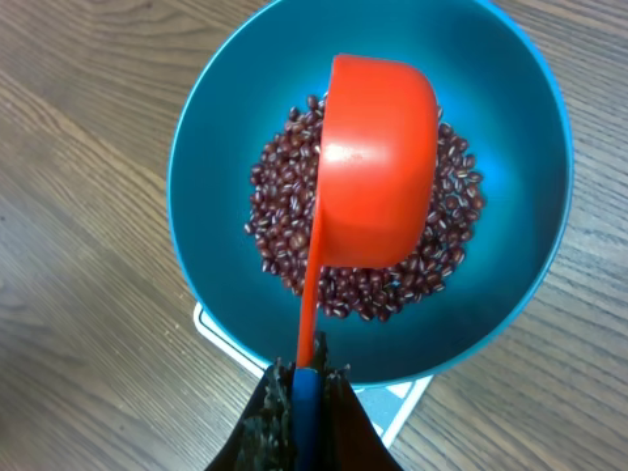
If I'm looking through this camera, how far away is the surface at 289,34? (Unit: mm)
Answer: It's 197 mm away.
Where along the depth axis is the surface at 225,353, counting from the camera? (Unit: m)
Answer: The surface at 225,353 sits about 0.301 m away.
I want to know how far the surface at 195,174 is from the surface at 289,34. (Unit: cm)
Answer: I'd say 8.0 cm.
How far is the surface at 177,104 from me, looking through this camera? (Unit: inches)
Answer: It's about 12.9 in away.
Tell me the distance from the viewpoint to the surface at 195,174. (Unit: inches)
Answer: 8.3 in, roughly.
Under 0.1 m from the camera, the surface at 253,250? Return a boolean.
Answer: False
